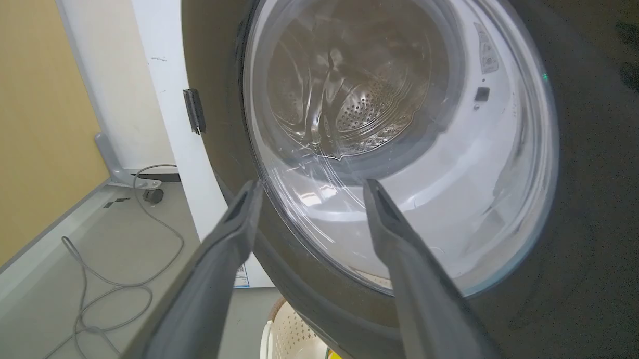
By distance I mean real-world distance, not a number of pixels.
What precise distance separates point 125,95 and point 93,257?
1.773ft

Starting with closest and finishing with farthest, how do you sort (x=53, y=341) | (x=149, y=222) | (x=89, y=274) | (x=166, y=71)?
(x=166, y=71), (x=53, y=341), (x=89, y=274), (x=149, y=222)

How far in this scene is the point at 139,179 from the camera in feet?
3.14

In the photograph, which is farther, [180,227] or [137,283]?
[180,227]

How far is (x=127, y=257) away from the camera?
0.72 metres

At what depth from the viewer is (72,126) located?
77.2 cm

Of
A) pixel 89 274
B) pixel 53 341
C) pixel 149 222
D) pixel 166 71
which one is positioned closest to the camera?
pixel 166 71

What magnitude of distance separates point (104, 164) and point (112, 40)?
0.44 meters

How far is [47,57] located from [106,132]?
0.30 metres

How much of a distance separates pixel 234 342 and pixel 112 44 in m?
0.94

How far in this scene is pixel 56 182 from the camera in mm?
735

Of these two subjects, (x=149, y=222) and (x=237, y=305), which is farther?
(x=149, y=222)

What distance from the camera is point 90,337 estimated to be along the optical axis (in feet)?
1.75

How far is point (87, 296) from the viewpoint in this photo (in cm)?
61.6

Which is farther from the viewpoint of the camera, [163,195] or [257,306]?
[163,195]

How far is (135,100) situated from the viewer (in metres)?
0.86

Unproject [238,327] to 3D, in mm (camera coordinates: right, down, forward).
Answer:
(-179, 327, 559)

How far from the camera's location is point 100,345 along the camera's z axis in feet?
1.71

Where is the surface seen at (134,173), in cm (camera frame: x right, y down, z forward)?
(-74.6, -2.2, 99.6)

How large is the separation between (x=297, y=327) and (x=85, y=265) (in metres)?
0.66

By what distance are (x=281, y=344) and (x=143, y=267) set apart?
491mm

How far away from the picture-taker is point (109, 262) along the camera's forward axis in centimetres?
70.9

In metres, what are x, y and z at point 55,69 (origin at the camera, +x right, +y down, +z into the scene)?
(-0.793, -0.330, 0.700)
